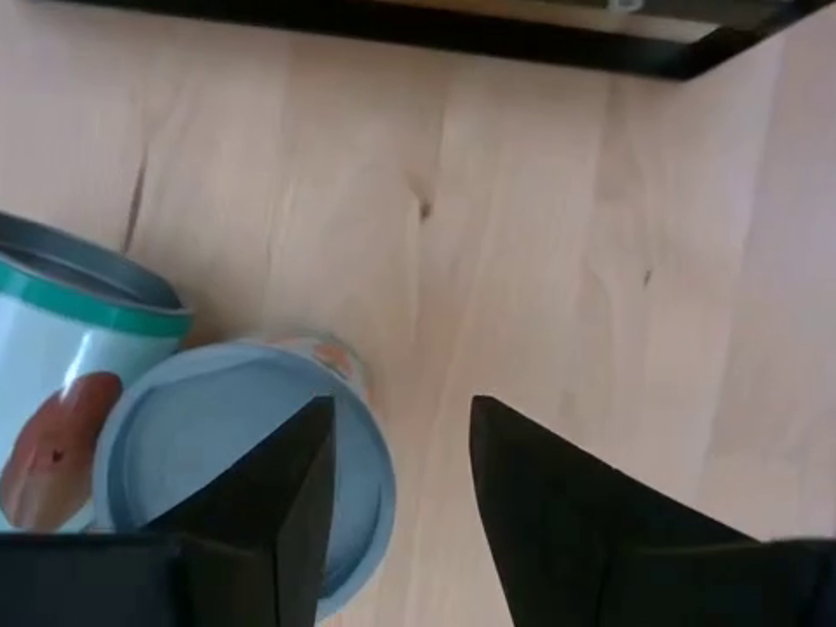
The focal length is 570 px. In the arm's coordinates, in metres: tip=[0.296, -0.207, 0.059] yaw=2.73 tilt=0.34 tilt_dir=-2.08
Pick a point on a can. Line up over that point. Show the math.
Can: at (35, 321)
Where the gripper would land: (374, 377)
Offset right in the picture ≈ -0.074 m
Offset up in the picture ≈ 0.019 m
Picture right, in the arm's axes = (cos(yaw), sin(yaw)) = (cos(2.73), sin(2.73)) = (-0.916, 0.400)
Picture up, in the arm's axes = (-sin(yaw), cos(yaw)) = (-0.400, -0.916)
Move = offset right × picture right + offset up × picture up = -0.074 × (-0.916, 0.400) + 0.019 × (-0.400, -0.916) = (0.060, -0.047) m
New position = tip + move = (0.296, -0.207) + (0.060, -0.047) = (0.356, -0.254) m
Length of the move = √(0.060² + (-0.047)²) = 0.076 m
Lined up to begin with (within 0.02 m)? 0.076 ≥ 0.02, so no
